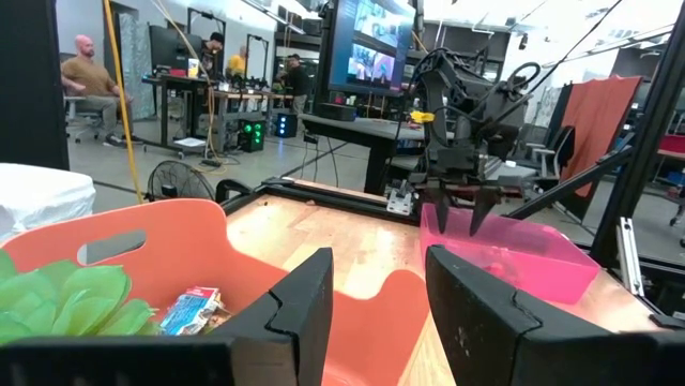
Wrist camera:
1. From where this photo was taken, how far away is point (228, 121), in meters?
4.627 meters
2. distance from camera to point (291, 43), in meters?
5.566 meters
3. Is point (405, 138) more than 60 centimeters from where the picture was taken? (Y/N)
Y
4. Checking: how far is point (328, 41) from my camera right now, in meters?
1.211 meters
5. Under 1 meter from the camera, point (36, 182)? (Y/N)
N
